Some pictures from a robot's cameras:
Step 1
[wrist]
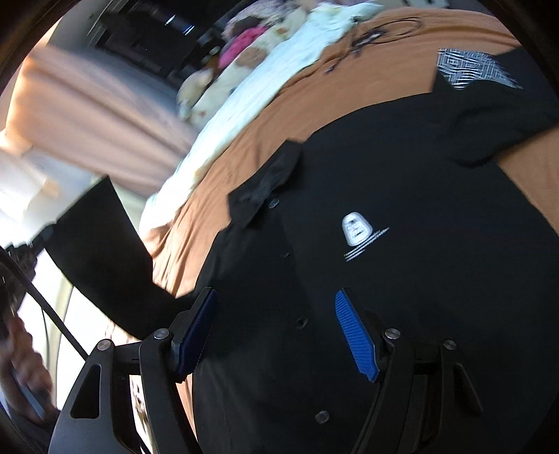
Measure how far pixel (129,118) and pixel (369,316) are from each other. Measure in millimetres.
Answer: 1617 millimeters
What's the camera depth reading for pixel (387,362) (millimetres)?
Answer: 64 millimeters
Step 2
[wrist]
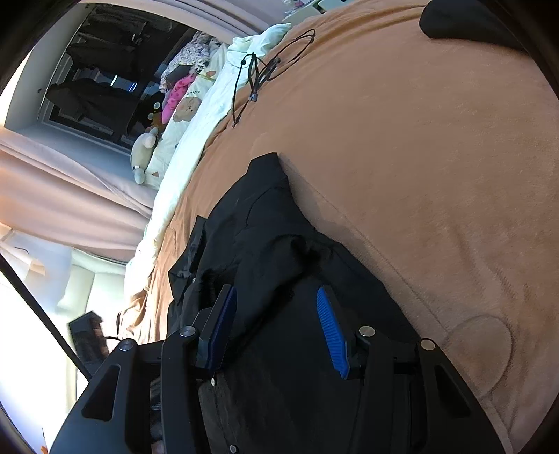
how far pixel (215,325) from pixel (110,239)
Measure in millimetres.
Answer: 1764 millimeters
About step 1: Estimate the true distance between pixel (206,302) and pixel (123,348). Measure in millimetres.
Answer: 51 millimeters
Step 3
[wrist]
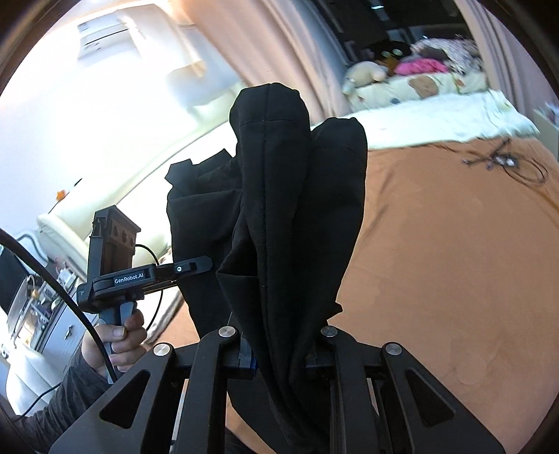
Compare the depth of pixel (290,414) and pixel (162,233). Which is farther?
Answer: Pixel (162,233)
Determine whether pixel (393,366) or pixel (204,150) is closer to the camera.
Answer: Pixel (393,366)
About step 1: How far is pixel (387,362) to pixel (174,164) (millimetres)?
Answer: 1622 millimeters
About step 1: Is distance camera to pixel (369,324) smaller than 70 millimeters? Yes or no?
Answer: No
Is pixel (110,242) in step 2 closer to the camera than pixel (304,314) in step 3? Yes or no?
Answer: No
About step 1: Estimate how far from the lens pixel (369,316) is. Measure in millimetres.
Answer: 93 millimeters
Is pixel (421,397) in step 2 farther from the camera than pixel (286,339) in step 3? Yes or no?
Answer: No
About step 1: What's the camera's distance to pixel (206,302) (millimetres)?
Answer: 106 millimeters
